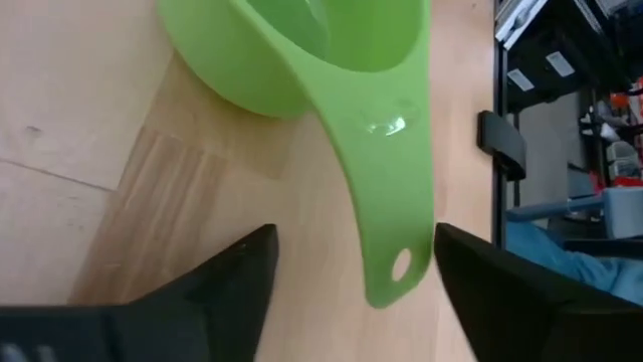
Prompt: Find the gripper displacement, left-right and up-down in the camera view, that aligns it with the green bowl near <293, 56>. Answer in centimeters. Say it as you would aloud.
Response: left by two centimetres, up by six centimetres

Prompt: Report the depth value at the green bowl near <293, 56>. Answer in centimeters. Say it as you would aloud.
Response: seven centimetres

